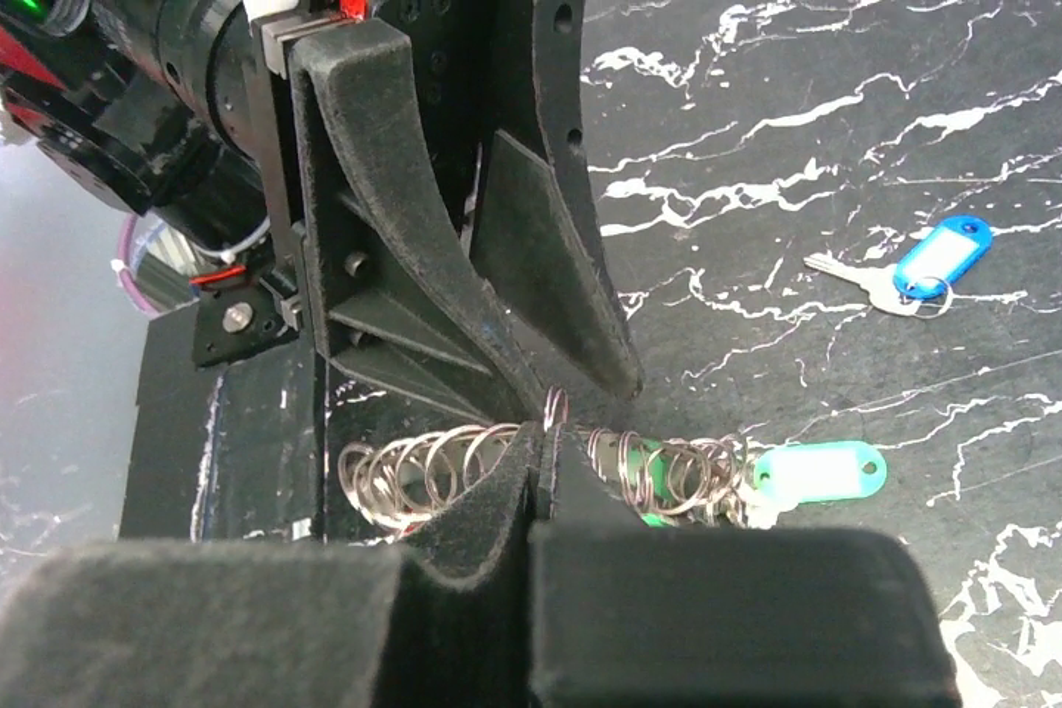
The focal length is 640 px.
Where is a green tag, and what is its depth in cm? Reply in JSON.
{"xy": [832, 471], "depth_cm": 24.9}
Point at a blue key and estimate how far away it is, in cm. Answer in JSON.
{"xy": [953, 247], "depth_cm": 27.2}
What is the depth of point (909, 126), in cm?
31.1
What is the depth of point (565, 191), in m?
0.18
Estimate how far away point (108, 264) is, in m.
0.46
